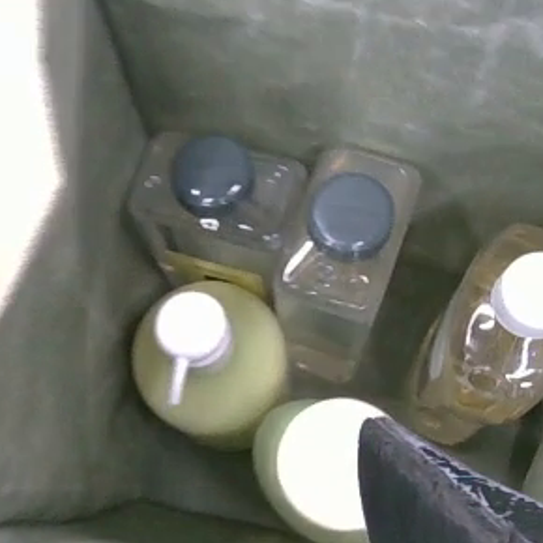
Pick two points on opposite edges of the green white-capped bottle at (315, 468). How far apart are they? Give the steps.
True size ~ 5.3 cm
Edges: (307, 539), (324, 400)
Apparent size = sqrt((324 - 307)**2 + (539 - 400)**2) = 140 px
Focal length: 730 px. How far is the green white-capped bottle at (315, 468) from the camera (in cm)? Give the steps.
Distance from the camera = focal length * true size / apparent size = 730 * 5.3 / 140 = 27.6 cm
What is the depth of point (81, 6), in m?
0.224
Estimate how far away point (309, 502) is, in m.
0.266
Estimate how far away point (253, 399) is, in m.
0.346
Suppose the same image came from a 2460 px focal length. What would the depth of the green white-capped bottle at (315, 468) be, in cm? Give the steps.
Distance from the camera = focal length * true size / apparent size = 2460 * 5.3 / 140 = 93.1 cm
